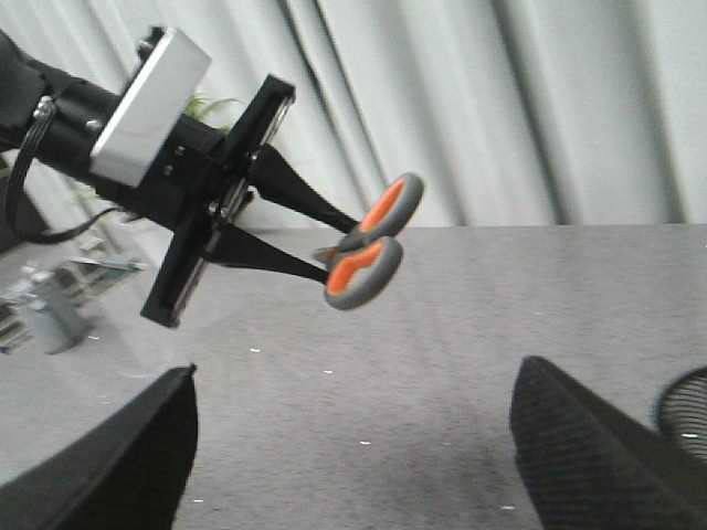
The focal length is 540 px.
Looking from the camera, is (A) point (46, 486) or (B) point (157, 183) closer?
(A) point (46, 486)

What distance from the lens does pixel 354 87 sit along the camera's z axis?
0.832 m

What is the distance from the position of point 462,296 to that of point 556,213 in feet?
0.673

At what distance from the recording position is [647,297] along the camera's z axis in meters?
0.526

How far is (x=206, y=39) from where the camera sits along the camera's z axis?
0.953 m

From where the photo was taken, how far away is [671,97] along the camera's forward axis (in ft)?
1.907

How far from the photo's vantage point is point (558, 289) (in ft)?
1.945

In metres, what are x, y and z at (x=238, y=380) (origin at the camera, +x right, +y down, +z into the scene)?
(-0.150, 0.159, 0.680)

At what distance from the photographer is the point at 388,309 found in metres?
0.694

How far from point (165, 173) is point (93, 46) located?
40.62 inches

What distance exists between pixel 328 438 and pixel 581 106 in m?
0.466

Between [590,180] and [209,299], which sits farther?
[209,299]

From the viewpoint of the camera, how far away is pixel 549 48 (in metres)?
0.614

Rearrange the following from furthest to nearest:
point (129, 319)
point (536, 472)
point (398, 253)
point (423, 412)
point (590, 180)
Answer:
1. point (129, 319)
2. point (590, 180)
3. point (423, 412)
4. point (398, 253)
5. point (536, 472)

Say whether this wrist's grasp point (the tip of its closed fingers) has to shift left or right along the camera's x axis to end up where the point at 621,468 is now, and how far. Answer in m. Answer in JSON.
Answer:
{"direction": "right", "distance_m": 0.034}

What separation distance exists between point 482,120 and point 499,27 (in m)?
0.113

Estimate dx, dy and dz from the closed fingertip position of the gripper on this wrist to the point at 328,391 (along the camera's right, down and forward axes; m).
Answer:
(-0.032, 0.117, 0.469)

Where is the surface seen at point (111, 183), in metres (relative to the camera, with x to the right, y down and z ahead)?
(-0.138, -0.039, 0.305)

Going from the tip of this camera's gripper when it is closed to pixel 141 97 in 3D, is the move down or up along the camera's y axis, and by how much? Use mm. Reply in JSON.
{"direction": "up", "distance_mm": 99}

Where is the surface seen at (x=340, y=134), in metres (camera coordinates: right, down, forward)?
(-0.029, -0.198, 0.897)

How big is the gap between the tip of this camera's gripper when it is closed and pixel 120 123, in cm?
17.7

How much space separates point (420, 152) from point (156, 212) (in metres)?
0.565

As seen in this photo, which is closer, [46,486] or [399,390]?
[46,486]

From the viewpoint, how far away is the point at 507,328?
22.22 inches

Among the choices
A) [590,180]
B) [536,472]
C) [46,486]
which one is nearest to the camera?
[46,486]

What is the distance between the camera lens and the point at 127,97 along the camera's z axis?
0.234 meters

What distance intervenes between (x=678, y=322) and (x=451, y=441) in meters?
0.227
